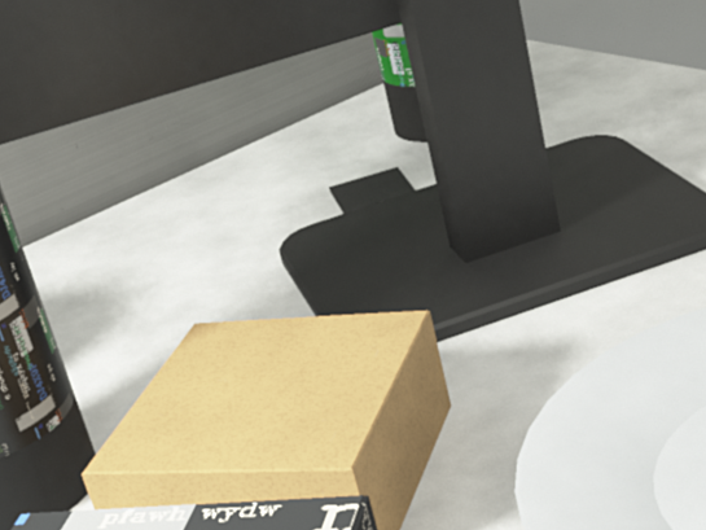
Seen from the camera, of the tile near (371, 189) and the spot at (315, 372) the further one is the tile near (371, 189).
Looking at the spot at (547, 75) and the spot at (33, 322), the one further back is the spot at (547, 75).
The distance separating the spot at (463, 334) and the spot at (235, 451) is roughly one hundred eighty-four millimetres.
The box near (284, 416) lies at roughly five hundred eighty-three millimetres from the camera.
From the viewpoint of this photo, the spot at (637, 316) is six hundred ninety-four millimetres away.
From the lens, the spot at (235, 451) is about five hundred sixty-eight millimetres away.
